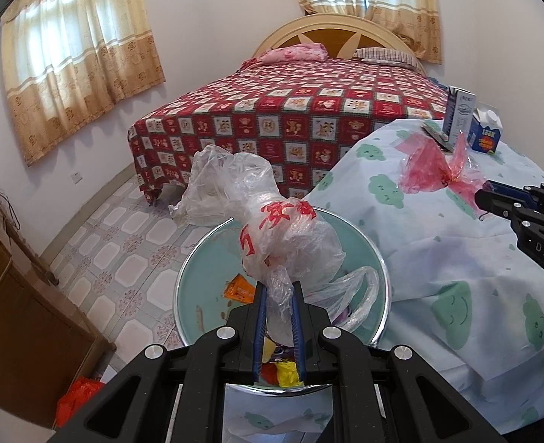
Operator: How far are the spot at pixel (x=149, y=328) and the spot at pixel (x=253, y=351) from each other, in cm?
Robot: 97.6
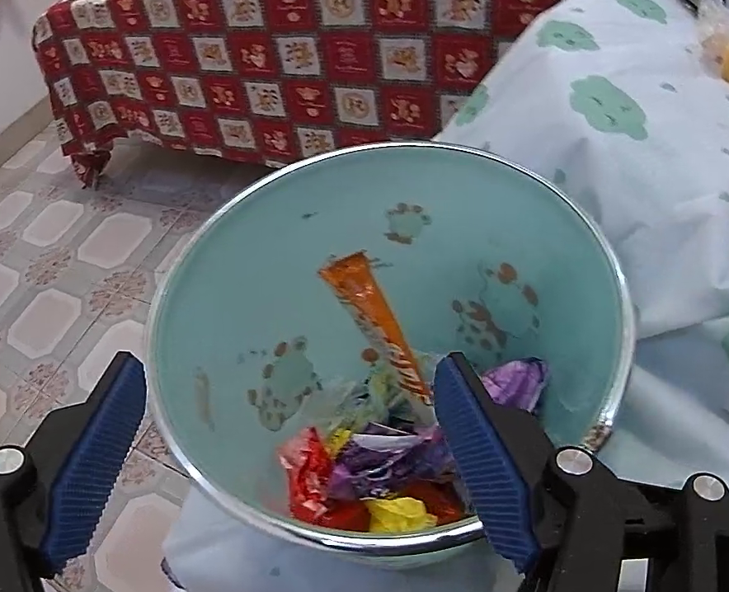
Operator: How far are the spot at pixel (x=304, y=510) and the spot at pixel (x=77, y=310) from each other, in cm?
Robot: 101.0
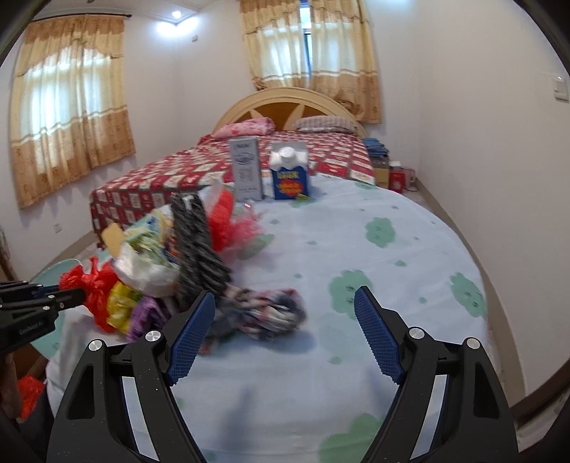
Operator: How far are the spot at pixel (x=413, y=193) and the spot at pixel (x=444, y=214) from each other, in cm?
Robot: 65.5
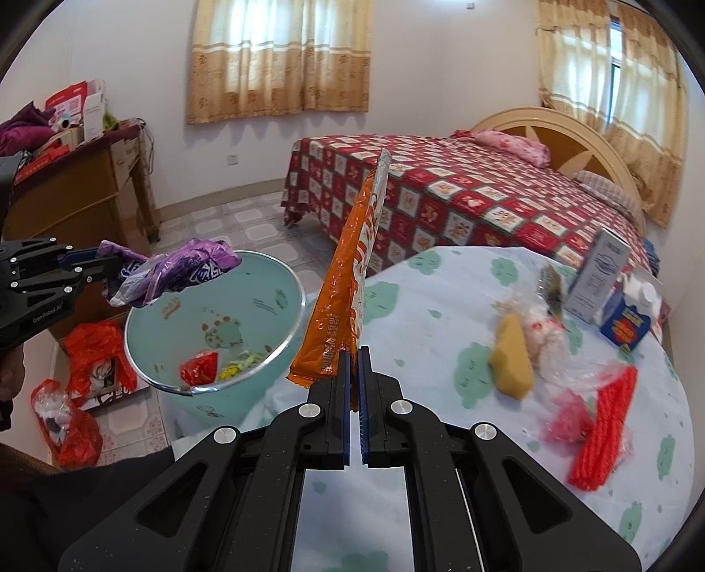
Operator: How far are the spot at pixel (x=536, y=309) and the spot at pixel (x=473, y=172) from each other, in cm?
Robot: 78.0
